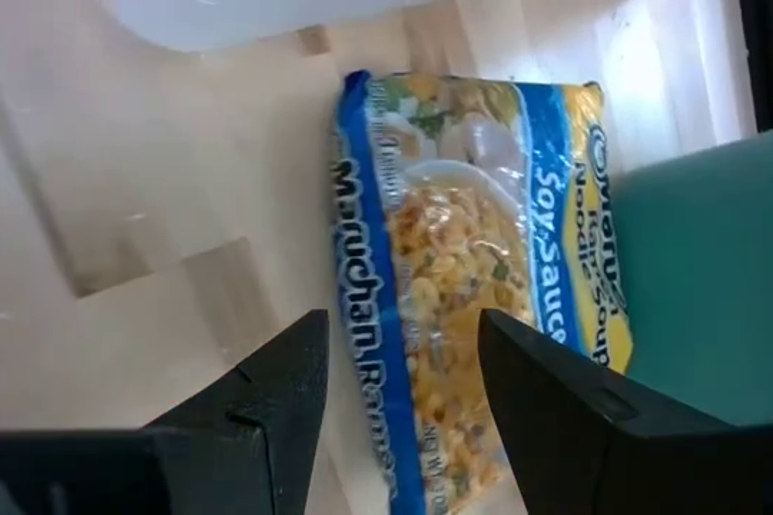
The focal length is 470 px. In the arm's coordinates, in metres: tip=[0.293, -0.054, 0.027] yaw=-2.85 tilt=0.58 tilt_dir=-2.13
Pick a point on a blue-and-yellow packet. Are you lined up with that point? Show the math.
Blue-and-yellow packet: pixel (467, 272)
Going straight down, the gripper lands at: (384, 327)
Offset right in the picture: about 0.022 m
Offset up in the picture: about 0.014 m
Picture right, in the arm's axes = (cos(yaw), sin(yaw)) = (cos(-2.85), sin(-2.85)) = (-0.958, -0.287)
Picture up, in the arm's axes = (-sin(yaw), cos(yaw)) = (0.287, -0.958)
Move = offset right * picture right + offset up * picture up = 0.022 * (-0.958, -0.287) + 0.014 * (0.287, -0.958) = (-0.017, -0.020) m
Target = tip + move = (0.293, -0.054) + (-0.017, -0.020) = (0.276, -0.074) m
Length of the move = sqrt((-0.017)^2 + (-0.020)^2) = 0.026 m
Lined up (within 0.02 m)? 0.026 >= 0.02, so no
